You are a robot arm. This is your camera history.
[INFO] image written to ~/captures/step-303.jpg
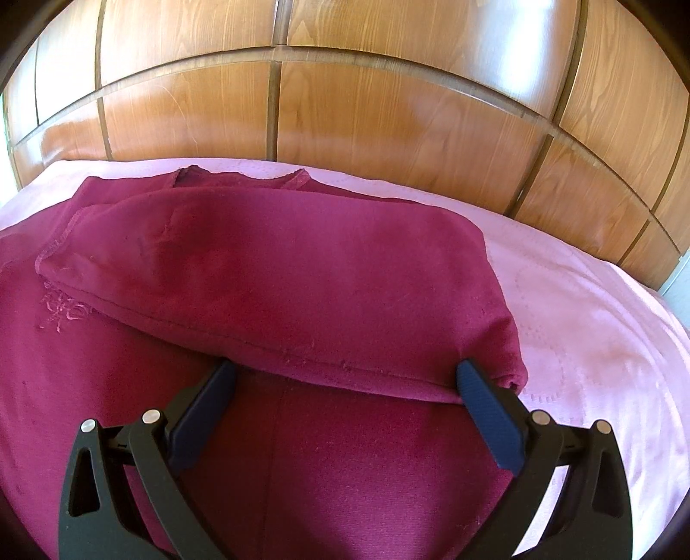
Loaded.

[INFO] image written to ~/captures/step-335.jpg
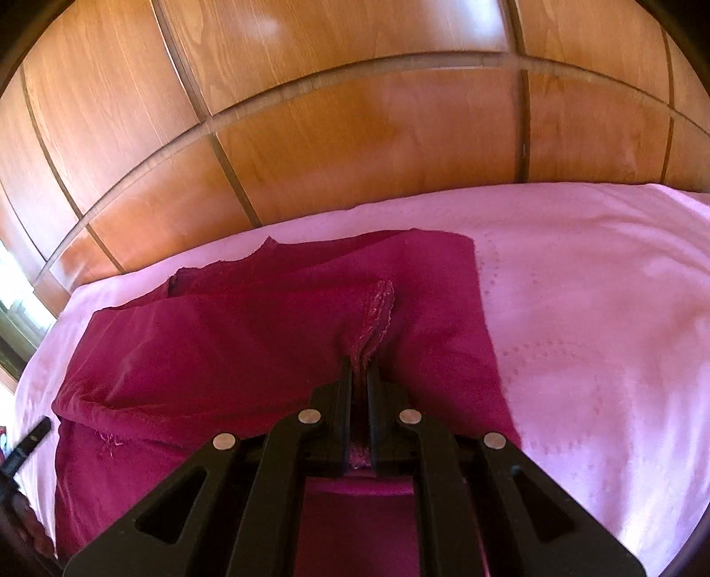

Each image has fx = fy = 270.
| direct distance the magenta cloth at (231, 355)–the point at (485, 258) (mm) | 189 |
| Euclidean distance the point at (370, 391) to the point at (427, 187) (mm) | 308 |
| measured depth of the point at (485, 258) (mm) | 191 |
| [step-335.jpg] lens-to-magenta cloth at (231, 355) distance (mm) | 145 |
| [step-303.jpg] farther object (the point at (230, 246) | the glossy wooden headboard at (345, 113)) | glossy wooden headboard at (345, 113) |
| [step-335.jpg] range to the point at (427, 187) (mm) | 326 |
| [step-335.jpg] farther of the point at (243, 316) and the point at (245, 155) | point at (245, 155) |
